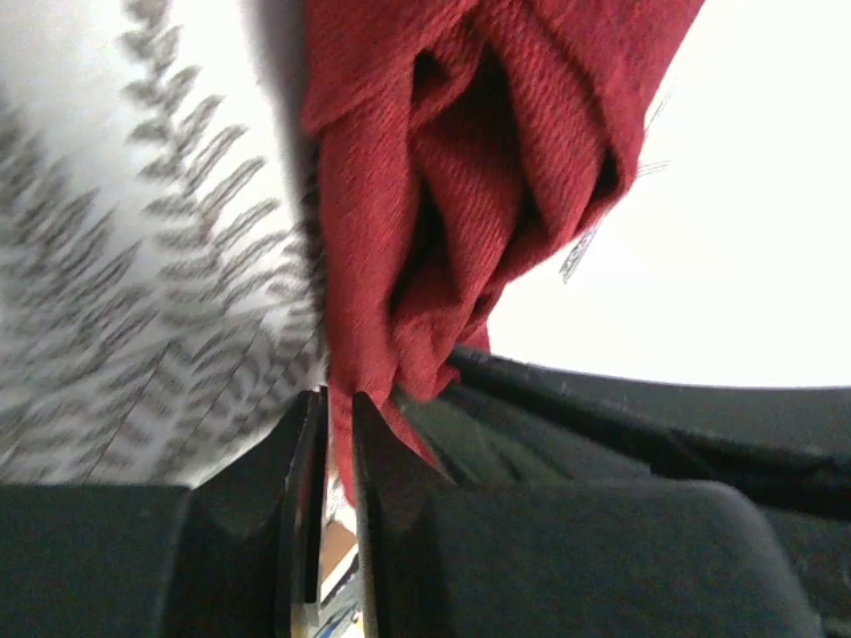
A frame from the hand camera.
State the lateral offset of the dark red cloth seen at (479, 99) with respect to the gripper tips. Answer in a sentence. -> The left/right gap between the gripper fingers and the dark red cloth measures 23 millimetres right.
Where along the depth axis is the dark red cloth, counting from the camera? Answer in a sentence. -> The estimated depth of the dark red cloth from the camera is 87 millimetres.
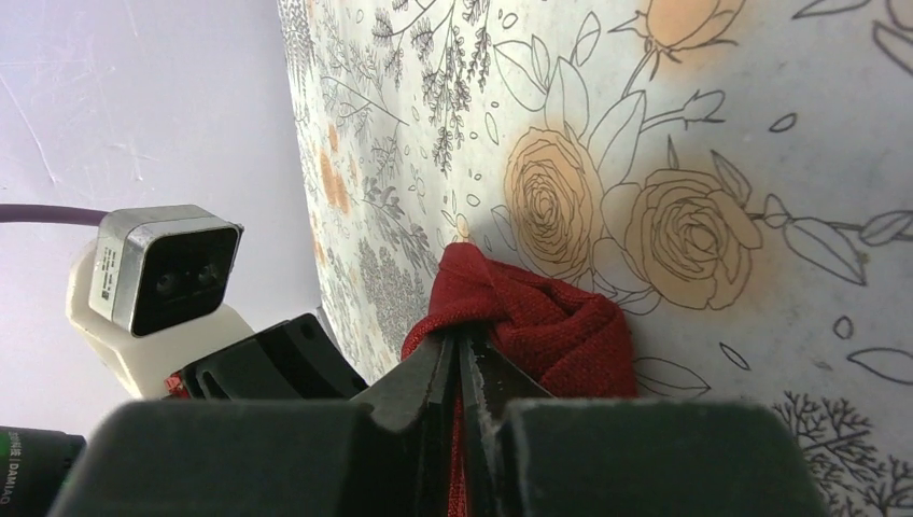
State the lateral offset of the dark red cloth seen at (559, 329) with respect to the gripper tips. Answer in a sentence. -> The left/right gap between the gripper fingers and the dark red cloth measures 23 millimetres right.
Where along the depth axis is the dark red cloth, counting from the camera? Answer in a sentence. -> The estimated depth of the dark red cloth from the camera is 107 millimetres.
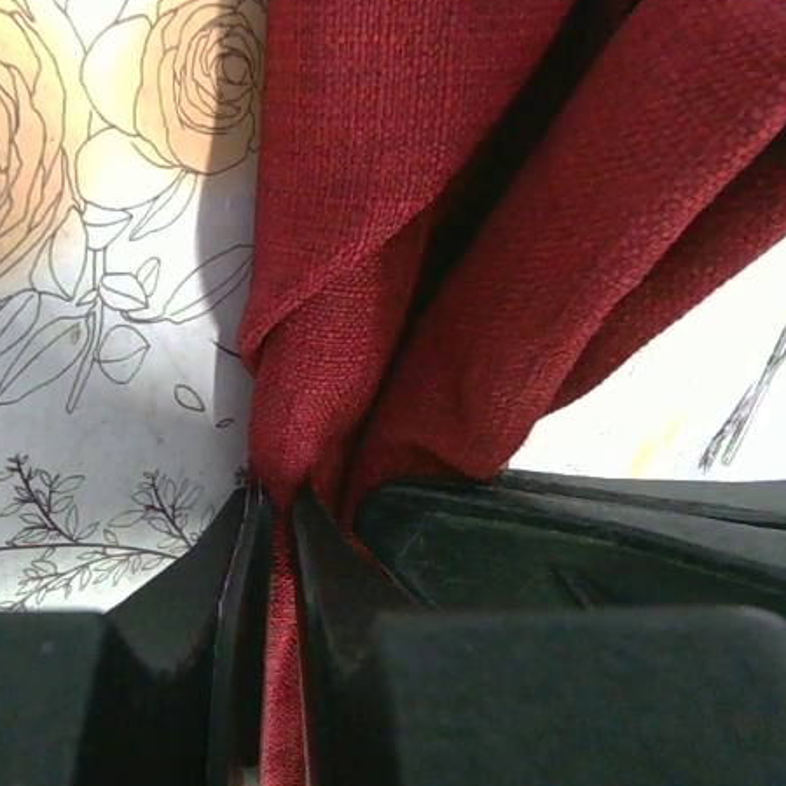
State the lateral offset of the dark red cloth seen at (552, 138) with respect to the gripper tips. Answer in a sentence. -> The left/right gap between the gripper fingers and the dark red cloth measures 42 millimetres right.
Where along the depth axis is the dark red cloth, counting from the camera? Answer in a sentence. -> The estimated depth of the dark red cloth from the camera is 112 millimetres.
